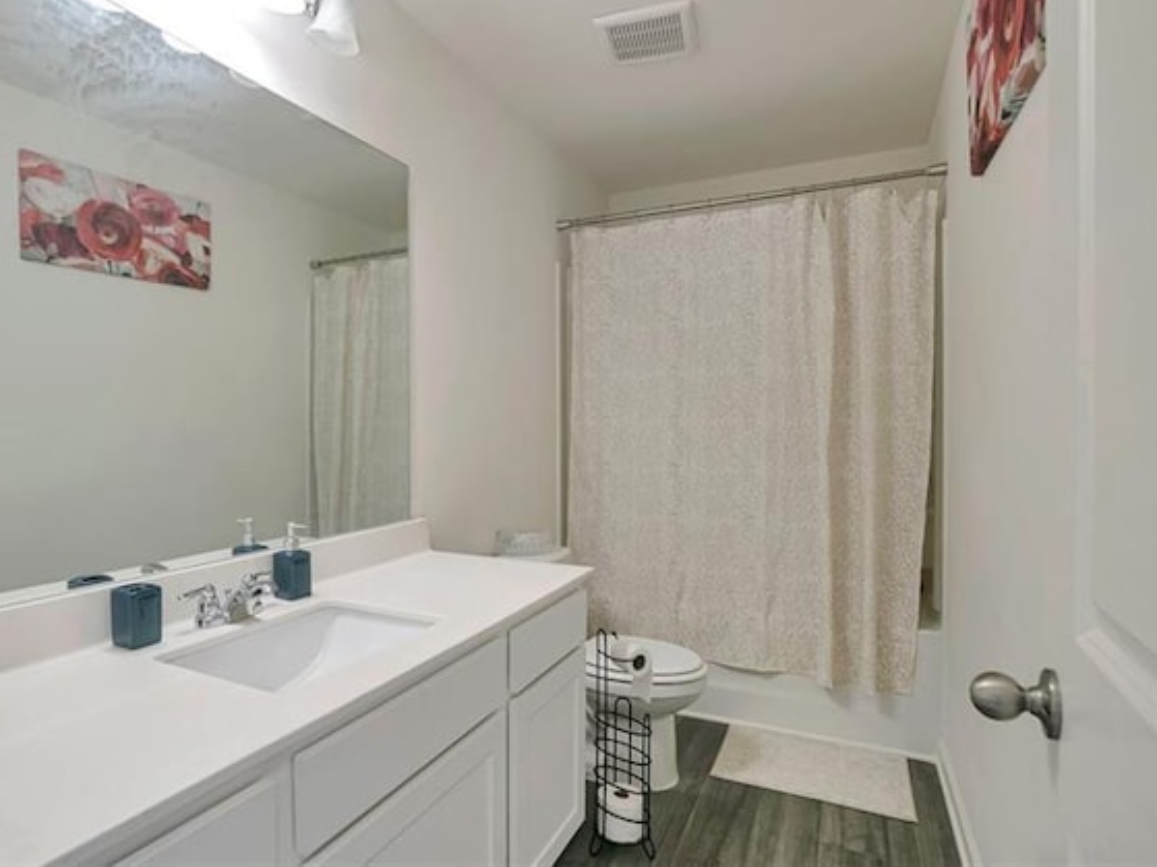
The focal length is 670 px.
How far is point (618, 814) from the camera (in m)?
1.852
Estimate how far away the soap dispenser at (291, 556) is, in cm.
148.2
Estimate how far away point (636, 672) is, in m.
2.053
